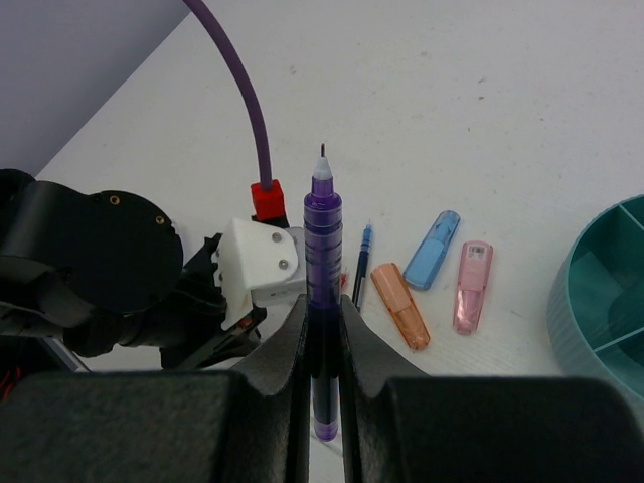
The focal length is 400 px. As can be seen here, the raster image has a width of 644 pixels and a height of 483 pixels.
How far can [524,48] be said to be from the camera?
46.3cm

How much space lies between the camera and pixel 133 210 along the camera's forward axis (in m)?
0.19

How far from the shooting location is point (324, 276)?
0.11 metres

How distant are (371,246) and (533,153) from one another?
0.623ft

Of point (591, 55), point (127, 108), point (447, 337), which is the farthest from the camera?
point (127, 108)

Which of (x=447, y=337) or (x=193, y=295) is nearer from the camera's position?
(x=193, y=295)

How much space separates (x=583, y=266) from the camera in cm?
31.2

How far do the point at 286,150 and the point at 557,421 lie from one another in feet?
1.60

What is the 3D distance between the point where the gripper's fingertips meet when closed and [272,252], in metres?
0.09

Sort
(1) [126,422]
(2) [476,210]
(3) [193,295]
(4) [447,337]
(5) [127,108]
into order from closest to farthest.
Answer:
1. (1) [126,422]
2. (3) [193,295]
3. (4) [447,337]
4. (2) [476,210]
5. (5) [127,108]

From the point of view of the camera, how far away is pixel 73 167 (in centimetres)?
60.5

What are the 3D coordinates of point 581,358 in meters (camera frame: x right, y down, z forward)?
(0.157, 0.070, 0.245)

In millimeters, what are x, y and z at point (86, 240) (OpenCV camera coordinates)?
(-102, -3, 165)

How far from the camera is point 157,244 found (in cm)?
19.1

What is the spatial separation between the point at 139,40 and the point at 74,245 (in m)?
0.70

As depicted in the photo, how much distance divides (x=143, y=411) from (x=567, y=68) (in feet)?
1.75

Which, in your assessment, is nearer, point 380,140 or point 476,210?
point 476,210

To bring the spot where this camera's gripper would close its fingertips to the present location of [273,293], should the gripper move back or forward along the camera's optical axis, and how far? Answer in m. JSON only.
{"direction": "forward", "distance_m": 0.088}

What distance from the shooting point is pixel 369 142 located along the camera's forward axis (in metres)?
0.46

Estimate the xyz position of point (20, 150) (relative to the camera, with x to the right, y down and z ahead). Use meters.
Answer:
(-0.501, -0.158, 0.633)

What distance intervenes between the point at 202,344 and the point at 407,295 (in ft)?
0.60

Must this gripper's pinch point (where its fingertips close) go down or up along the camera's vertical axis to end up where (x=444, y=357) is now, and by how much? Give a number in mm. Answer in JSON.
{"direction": "down", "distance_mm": 76}

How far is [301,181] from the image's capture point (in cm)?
46.6

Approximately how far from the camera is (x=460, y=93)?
0.46 m

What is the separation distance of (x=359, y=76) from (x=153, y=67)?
0.38 meters

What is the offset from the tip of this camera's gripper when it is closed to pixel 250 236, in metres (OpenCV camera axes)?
(-0.046, -0.024, 0.087)

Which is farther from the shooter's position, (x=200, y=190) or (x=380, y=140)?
(x=200, y=190)
